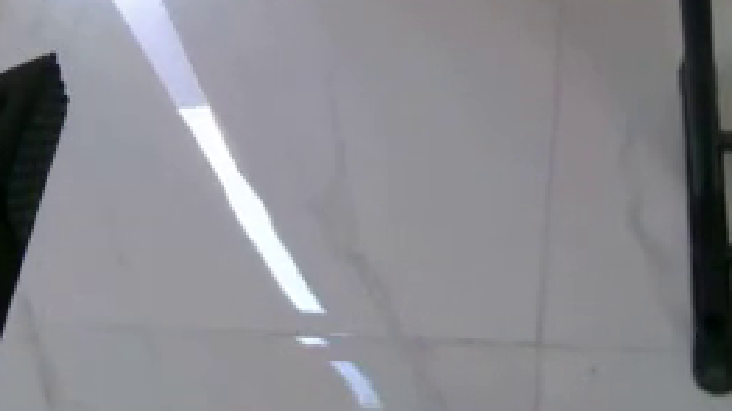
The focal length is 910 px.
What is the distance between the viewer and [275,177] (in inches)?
46.36

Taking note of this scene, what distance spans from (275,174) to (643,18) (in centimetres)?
51.3

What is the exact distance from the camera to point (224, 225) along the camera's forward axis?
115.6 cm

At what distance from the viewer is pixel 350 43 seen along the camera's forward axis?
50.16 inches

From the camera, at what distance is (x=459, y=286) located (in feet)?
3.336

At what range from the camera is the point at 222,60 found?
4.366 feet

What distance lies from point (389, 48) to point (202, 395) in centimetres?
52.4

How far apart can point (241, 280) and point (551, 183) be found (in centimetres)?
38.3

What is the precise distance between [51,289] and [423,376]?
50.9 cm

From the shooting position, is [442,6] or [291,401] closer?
[291,401]

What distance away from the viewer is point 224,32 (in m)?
1.365

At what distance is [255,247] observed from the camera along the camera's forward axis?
44.16 inches

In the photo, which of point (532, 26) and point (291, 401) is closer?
point (291, 401)

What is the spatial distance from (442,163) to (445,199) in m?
0.053

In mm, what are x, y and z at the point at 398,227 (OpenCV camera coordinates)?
(37, 24, 1081)

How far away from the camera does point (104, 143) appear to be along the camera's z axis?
129.9cm

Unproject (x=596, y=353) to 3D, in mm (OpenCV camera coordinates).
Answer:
(228, 145, 933)

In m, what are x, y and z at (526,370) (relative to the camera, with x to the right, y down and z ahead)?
(0.160, 0.164, 0.944)

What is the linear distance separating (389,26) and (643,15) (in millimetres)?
342

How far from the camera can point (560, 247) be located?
1009 mm
